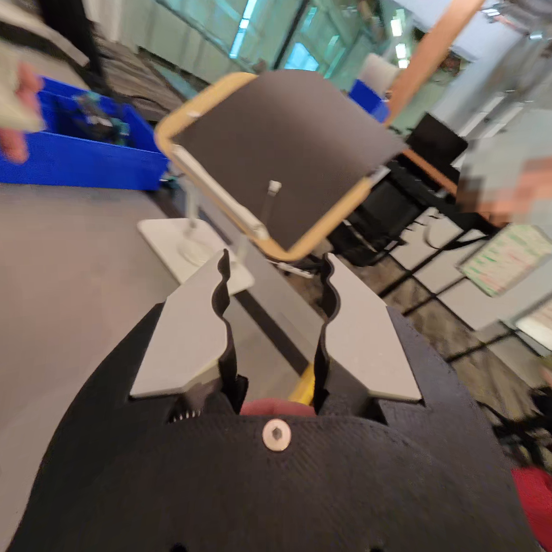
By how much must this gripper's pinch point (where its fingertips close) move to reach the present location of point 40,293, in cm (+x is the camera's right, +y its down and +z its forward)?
(-30.4, 3.7, 14.6)

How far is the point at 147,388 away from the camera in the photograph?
0.062m

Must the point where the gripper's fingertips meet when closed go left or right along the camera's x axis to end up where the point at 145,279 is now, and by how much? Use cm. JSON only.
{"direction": "left", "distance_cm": 22.3}

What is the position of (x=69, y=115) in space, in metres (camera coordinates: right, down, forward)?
(-0.402, -0.312, 0.450)

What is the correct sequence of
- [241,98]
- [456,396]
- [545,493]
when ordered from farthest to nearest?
[545,493] → [241,98] → [456,396]

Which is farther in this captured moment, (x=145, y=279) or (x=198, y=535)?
(x=145, y=279)

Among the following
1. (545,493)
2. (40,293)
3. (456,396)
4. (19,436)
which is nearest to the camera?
(456,396)

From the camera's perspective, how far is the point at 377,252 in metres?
1.981

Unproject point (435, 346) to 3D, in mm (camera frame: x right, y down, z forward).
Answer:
(1898, 832, 2752)

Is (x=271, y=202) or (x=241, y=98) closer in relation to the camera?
(x=271, y=202)

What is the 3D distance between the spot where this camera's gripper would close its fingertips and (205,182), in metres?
0.273

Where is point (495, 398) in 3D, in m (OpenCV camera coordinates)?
(2.553, 1.428, 2.691)

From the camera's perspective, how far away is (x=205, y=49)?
4319mm

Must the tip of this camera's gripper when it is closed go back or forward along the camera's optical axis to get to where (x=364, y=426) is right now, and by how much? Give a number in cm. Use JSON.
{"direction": "back", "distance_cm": 10.1}

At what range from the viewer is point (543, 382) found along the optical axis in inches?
159.33

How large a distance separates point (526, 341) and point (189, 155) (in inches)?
283.68

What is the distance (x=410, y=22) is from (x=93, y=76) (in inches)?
150.44

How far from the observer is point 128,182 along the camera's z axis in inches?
19.88

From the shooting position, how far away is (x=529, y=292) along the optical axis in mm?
3372

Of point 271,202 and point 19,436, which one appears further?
point 271,202

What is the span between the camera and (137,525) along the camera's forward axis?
3.8 cm

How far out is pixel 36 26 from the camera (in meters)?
0.168

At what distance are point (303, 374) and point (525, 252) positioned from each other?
127.0cm

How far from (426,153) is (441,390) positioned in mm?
1749

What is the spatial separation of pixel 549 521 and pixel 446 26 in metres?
3.528

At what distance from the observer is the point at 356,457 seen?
0.046 m

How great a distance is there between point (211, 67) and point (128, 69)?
196.7 centimetres
